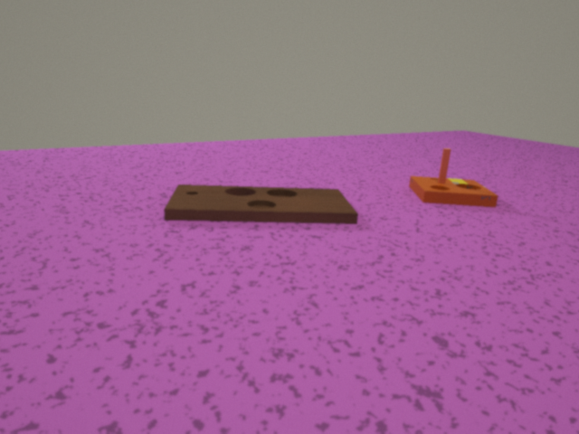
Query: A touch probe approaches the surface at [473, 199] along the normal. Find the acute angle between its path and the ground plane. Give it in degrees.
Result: 1
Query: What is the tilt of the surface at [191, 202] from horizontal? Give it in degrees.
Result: 0
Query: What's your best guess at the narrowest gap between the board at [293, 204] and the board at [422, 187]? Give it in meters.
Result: 0.076
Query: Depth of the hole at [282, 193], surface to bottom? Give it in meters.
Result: 0.006
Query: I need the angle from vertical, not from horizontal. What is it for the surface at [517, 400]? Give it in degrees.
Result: 90
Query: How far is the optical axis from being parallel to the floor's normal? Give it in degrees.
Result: 72
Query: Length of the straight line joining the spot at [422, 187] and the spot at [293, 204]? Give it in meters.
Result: 0.137
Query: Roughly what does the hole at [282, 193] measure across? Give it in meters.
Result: 0.026
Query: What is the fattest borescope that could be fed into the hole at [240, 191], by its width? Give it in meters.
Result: 0.026
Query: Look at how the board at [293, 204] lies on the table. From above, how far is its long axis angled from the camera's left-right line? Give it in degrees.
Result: 6
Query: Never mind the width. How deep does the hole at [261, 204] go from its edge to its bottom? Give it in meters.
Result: 0.004
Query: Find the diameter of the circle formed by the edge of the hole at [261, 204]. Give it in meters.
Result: 0.022
